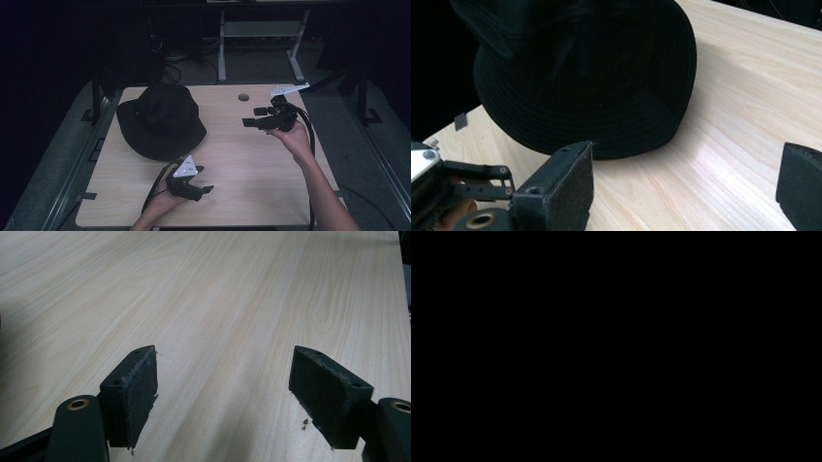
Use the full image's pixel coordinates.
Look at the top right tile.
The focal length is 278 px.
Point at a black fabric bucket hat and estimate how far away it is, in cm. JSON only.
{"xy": [580, 66], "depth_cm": 22.9}
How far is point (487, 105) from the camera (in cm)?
32.6
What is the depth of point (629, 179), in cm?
32.7
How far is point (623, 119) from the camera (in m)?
0.279
